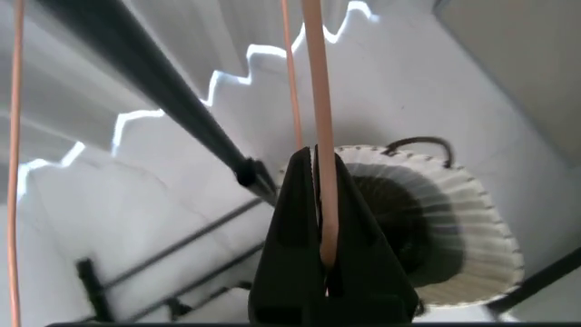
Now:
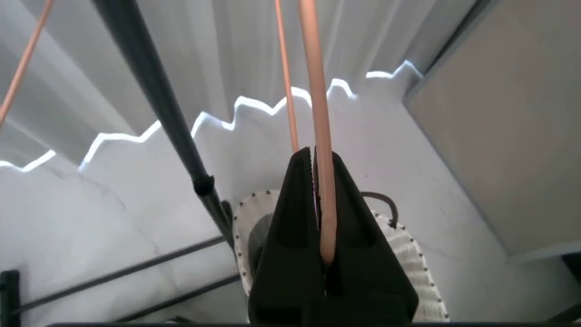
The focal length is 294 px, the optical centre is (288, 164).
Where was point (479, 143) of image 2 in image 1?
[533, 47]
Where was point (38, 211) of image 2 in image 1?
[87, 201]
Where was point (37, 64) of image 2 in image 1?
[35, 60]
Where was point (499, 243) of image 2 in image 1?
[557, 155]
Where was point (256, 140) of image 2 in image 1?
[277, 90]
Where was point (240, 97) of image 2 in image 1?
[250, 46]
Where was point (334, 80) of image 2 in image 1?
[350, 3]
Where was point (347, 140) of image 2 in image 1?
[375, 71]
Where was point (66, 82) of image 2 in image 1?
[70, 72]
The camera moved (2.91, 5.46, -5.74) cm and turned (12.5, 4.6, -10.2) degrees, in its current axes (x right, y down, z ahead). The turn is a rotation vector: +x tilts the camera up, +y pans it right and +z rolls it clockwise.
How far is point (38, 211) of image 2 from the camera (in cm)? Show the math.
Match in image 1: (87, 201)
Lens distortion: small
With the camera's turn undone = (87, 201) rotated by (-12.5, -4.6, 10.2) degrees = (31, 230)
Shift in y = 230 - 211 = 19 px
Pixels from centre = 230 - 164 = 66 px
Depth = (focal length × move down - pixels from centre × move ahead) / shift = (294 × 5.46 - 66 × (-5.74)) / 19 = (1605.24 - (-378.84)) / 19 = 1984.08 / 19 = 104.4 cm
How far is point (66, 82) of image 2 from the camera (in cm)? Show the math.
Match in image 1: (70, 72)
Lens distortion: small
With the camera's turn undone = (70, 72) rotated by (-12.5, -4.6, 10.2) degrees = (60, 96)
Shift in y = 96 - 82 = 14 px
Pixels from centre = 96 - 164 = -68 px
Depth = (focal length × move down - pixels from centre × move ahead) / shift = (294 × 5.46 - (-68) × (-5.74)) / 14 = (1605.24 - 390.32) / 14 = 1214.92 / 14 = 86.8 cm
